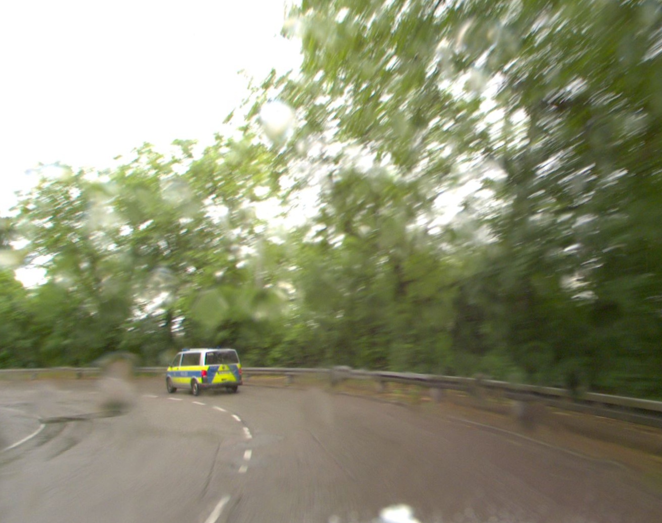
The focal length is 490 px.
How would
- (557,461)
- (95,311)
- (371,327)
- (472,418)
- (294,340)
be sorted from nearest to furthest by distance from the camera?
(557,461)
(472,418)
(371,327)
(294,340)
(95,311)

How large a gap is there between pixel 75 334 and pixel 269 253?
16423 mm

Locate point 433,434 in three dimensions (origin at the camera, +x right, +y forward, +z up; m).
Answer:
(1.87, 8.37, -3.08)

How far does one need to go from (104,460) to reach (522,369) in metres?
9.48

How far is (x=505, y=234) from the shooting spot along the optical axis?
11098mm

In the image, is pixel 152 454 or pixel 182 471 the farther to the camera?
pixel 152 454

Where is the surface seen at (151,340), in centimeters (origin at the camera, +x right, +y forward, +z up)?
(-1128, 3323, -520)

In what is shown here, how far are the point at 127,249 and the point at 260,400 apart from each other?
20.5 meters

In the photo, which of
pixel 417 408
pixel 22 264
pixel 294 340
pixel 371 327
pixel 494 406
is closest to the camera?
pixel 494 406

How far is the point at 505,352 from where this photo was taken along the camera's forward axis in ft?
42.8

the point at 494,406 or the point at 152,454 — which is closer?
the point at 152,454

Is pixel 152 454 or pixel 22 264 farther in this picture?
pixel 22 264

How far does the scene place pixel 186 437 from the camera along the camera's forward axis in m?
10.1

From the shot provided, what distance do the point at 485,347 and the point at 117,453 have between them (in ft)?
34.4

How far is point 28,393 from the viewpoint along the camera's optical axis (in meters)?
28.7

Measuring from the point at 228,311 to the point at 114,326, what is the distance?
12619mm

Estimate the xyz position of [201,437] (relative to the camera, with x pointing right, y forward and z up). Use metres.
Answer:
(-2.61, 10.10, -3.57)

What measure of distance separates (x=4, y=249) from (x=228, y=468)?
1764cm

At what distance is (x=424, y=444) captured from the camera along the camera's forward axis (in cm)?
744

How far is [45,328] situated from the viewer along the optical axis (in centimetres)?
4131

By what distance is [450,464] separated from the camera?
597cm

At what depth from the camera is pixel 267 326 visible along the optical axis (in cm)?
3020

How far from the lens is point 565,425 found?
24.7ft
